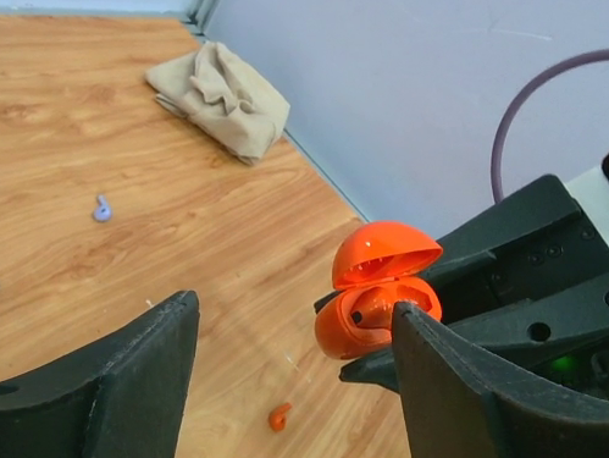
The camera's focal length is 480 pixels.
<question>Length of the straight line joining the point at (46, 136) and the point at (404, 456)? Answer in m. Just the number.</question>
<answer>0.505</answer>
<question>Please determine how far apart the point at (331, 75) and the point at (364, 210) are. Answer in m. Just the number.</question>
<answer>0.231</answer>
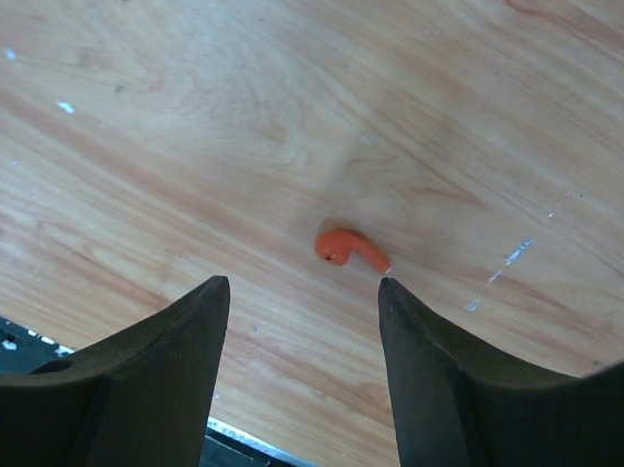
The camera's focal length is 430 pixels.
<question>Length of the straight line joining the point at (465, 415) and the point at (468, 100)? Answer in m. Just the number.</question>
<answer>0.116</answer>
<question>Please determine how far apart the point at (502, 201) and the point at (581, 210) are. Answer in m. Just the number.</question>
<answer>0.029</answer>
